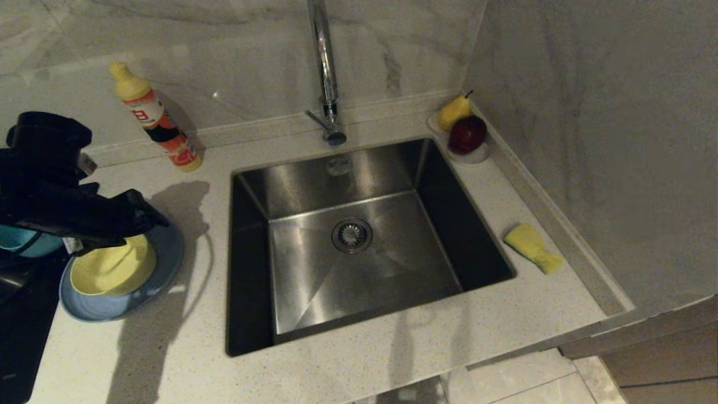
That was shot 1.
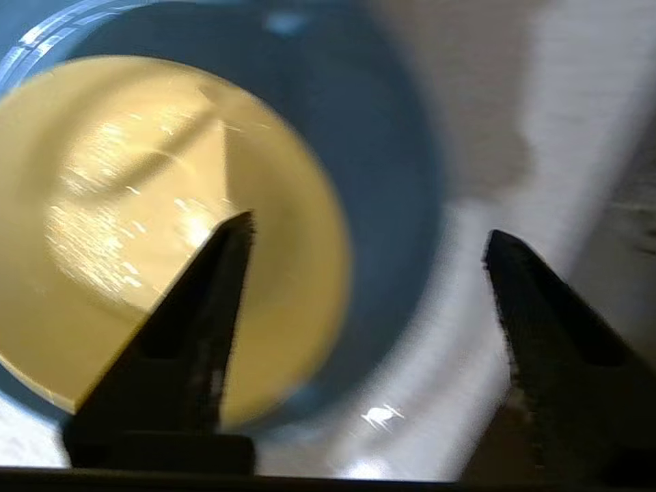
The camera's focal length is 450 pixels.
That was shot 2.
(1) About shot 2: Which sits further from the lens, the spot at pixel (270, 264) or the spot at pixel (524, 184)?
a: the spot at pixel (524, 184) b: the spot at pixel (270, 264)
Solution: a
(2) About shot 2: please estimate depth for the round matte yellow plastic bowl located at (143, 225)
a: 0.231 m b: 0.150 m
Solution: b
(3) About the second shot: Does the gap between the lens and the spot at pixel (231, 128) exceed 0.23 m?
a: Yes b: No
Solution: b
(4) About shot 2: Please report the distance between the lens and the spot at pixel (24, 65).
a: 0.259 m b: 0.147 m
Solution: b
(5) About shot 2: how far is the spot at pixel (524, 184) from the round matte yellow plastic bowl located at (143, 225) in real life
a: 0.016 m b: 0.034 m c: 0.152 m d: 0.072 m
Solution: c
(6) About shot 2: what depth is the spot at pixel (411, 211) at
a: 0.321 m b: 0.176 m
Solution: b
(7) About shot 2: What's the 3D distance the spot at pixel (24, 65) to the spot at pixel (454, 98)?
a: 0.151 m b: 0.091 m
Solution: a
